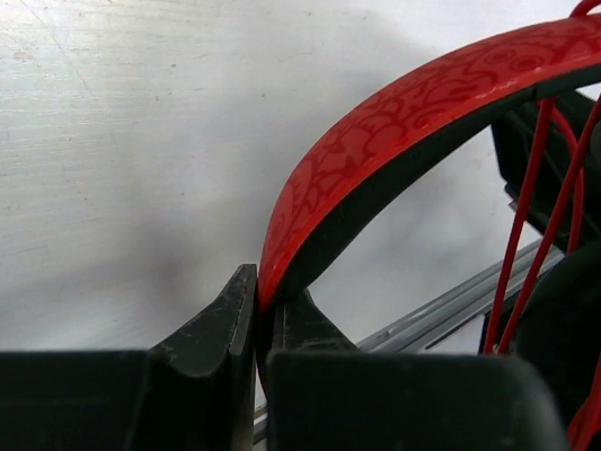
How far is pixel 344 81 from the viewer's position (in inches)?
9.29

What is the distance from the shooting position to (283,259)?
0.100 m

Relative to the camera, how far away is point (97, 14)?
0.491 ft

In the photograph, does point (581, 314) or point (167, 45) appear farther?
point (167, 45)

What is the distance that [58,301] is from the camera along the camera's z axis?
6.42 inches

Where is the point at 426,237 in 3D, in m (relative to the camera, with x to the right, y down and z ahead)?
(0.093, 0.009, 0.328)

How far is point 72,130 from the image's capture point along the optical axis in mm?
153

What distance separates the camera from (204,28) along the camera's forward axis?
177mm

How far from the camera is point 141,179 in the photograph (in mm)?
174

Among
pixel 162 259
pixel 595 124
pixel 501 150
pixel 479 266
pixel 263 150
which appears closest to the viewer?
pixel 595 124

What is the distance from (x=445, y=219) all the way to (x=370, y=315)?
9.8 cm

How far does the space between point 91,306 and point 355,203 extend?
0.410 ft

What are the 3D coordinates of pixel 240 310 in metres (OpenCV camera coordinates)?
(-0.014, 0.020, 0.102)

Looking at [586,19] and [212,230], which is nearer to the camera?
[586,19]

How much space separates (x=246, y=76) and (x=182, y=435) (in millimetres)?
170

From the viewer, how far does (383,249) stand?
0.295 metres

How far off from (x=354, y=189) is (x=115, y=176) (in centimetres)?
11.0
